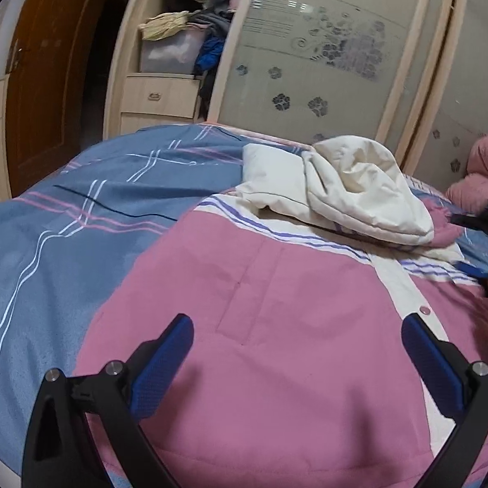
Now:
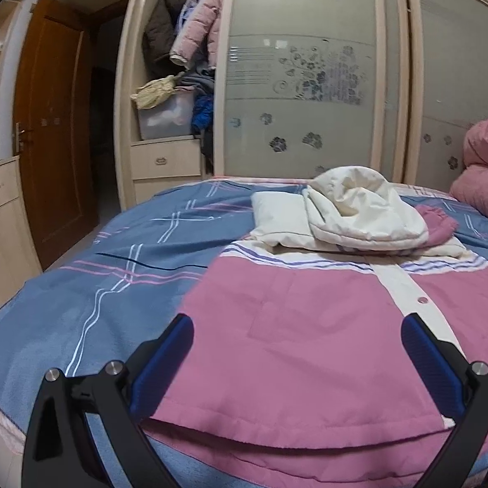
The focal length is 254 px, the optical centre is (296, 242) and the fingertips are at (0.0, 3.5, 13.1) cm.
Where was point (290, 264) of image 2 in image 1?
[277, 235]
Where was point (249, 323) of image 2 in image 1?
[219, 311]
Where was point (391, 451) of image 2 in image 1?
out of view
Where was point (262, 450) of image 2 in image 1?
out of view
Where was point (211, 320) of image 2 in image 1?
[167, 297]
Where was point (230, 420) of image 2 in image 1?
[186, 463]
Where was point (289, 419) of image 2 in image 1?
[262, 460]
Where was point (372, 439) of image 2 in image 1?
[361, 486]
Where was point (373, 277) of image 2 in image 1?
[371, 270]
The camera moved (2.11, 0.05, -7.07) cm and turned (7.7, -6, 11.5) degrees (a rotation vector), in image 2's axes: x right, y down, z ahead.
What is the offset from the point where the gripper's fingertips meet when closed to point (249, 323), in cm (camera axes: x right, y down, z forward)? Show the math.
Match in image 1: (219, 311)
Lens distortion: small
Without the rotation = (219, 311) rotated by (-7.7, 6, -11.5) degrees = (263, 359)
Parallax in y = 359 - 323 = 36 px
Pixels from centre = 359 - 242 = 117 px
Depth = (focal length * move down - pixels from centre * move ahead) / parallax = (254 * 0.05 - 117 * (-7.07)) / 36 = (12.7 - (-827.19)) / 36 = 839.89 / 36 = 23.3 cm
Right of the camera ≈ -4.5 cm
Down from the camera ≈ 7.8 cm
From the fingertips = (right, down, depth) - fingertips = (-4.5, 7.8, 23.3) - (0.0, 3.5, 13.1) = (-4.5, 4.3, 10.2) cm
Is that point where the fingertips would close? no
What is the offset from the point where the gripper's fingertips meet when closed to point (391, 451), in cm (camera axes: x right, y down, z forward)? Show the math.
Match in image 1: out of view, so can't triangulate
Depth by eye ≈ 13.6 cm
Right of the camera ≈ 7.4 cm
Down from the camera ≈ 16.2 cm
From the fingertips = (right, down, depth) - fingertips = (7.4, 16.2, 13.6) - (0.0, 3.5, 13.1) = (7.4, 12.7, 0.5) cm
Is that point where the fingertips would close? no
